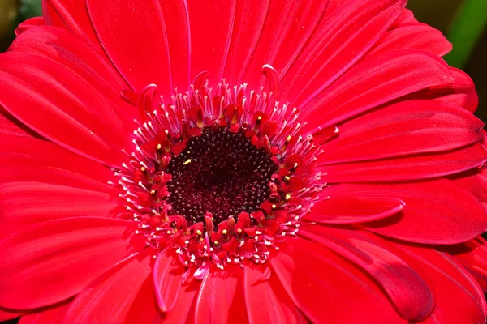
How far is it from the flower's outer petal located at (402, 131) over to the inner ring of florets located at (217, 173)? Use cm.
about 4.1 cm
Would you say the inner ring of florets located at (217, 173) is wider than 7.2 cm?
no
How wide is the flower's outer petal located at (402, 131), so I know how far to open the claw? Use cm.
about 1.0 cm
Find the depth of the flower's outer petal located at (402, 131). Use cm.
about 16.2 cm
